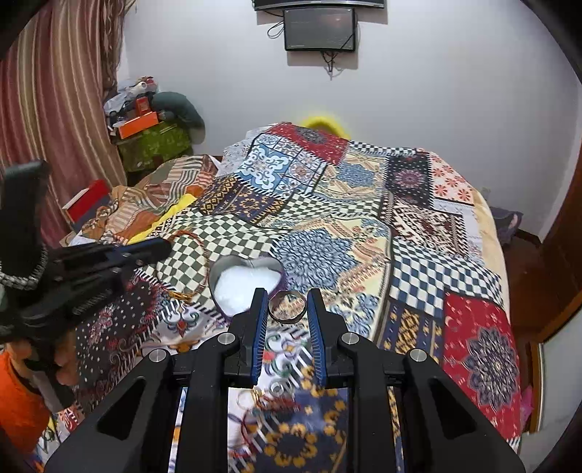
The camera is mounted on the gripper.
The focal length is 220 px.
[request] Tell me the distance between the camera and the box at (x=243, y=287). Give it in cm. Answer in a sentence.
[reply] That's 27.5 centimetres.
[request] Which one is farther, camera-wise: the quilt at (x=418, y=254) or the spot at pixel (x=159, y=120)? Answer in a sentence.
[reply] It's the spot at pixel (x=159, y=120).
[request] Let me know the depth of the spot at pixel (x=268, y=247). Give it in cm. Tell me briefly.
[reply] Looks like 34.2 centimetres.
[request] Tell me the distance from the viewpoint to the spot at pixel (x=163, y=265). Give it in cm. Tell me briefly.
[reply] 33.7 centimetres from the camera.
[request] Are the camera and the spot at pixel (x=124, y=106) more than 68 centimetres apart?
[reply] yes
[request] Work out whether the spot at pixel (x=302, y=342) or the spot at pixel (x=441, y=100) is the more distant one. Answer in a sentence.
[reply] That would be the spot at pixel (x=441, y=100).
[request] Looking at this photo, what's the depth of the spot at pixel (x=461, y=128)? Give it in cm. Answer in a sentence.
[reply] The spot at pixel (x=461, y=128) sits about 89.6 centimetres away.
